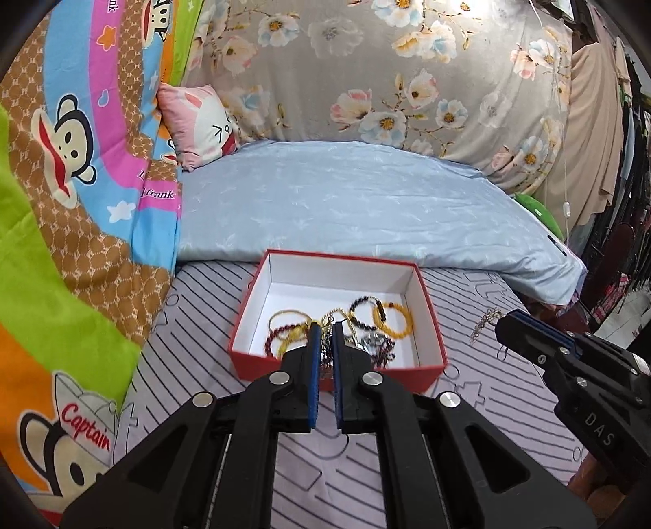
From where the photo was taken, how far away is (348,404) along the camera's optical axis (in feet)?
0.227

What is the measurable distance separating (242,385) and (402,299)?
27.4cm

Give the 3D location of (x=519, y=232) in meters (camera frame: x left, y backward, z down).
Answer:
(-0.634, -0.633, -0.105)

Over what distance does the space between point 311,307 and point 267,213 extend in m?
0.247

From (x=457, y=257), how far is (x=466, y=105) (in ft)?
3.033

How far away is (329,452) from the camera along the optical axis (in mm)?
202

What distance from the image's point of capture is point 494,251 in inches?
19.36

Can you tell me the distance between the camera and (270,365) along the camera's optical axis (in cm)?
22.8

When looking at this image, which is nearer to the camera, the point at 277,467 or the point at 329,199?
the point at 277,467

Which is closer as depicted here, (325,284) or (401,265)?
(401,265)

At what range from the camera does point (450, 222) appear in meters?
0.583

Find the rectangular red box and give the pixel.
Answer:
(405, 379)

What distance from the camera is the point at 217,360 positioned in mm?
274

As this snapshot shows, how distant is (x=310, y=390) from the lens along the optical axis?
0.076 meters

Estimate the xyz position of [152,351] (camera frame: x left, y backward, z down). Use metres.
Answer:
(0.231, -0.262, 0.117)

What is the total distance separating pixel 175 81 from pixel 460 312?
43.94 inches

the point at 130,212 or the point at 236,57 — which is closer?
the point at 130,212

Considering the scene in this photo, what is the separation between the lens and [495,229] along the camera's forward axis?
0.602 metres
